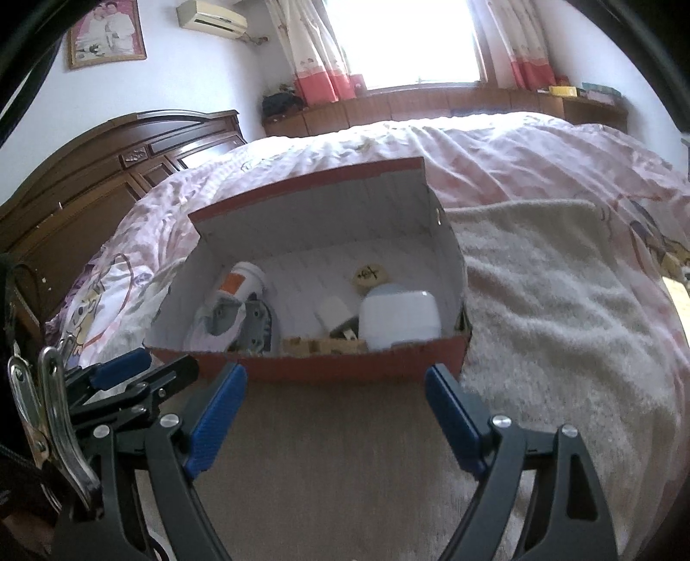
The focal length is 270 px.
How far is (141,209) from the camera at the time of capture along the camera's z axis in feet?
1.874

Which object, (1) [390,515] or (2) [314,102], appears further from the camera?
(2) [314,102]

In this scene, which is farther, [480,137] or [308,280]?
[480,137]

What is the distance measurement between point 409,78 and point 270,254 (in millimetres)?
2780

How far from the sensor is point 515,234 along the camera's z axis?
0.750 ft

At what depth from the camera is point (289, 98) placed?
1931mm

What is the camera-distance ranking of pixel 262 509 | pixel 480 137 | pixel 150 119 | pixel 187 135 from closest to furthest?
pixel 262 509 < pixel 480 137 < pixel 150 119 < pixel 187 135

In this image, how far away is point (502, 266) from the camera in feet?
0.690

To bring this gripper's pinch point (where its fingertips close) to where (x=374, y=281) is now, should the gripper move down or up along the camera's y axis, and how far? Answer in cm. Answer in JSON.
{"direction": "up", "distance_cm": 4.8}

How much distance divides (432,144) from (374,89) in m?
2.384

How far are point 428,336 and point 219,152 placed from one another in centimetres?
178.2

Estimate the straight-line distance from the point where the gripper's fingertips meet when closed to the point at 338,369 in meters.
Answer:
0.032

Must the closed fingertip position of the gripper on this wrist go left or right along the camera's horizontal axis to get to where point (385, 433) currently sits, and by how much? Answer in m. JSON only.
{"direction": "right", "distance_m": 0.033}

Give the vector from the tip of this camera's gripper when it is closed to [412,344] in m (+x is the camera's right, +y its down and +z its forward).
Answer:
(0.041, -0.011, 0.005)

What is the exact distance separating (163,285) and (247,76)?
2.517m

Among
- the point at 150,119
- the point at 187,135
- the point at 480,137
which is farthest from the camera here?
the point at 187,135

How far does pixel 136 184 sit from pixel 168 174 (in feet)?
0.723

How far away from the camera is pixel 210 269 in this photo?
0.317 meters

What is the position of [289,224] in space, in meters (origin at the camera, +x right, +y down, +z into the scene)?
(-0.049, -0.078, 0.282)

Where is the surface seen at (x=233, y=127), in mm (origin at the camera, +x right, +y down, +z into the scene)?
(-766, -1283, 1629)

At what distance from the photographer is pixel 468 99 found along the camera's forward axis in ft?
5.129

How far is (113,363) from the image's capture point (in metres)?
0.142

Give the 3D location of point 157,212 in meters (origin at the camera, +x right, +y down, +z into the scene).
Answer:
(-0.481, -0.227, 0.580)

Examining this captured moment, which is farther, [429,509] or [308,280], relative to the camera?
[308,280]

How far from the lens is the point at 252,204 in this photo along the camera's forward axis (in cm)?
26.7

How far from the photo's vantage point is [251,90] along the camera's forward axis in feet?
6.021

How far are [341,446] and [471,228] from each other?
247mm
